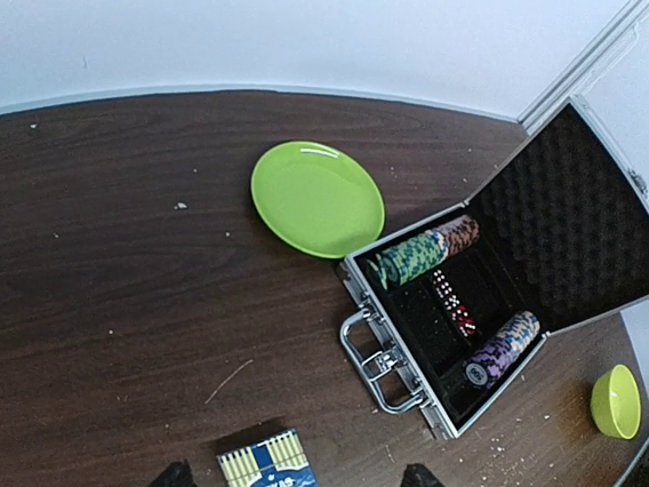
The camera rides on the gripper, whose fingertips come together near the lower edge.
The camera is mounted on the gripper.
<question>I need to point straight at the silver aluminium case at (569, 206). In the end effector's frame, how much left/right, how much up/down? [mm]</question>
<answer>To center the silver aluminium case at (569, 206) on the tool axis, the gripper moves 283 millimetres to the right and 28 millimetres up.</answer>
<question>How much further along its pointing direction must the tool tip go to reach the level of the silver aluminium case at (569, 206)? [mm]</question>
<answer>The gripper's remaining advance to be level with the silver aluminium case at (569, 206) is 269 millimetres.</answer>
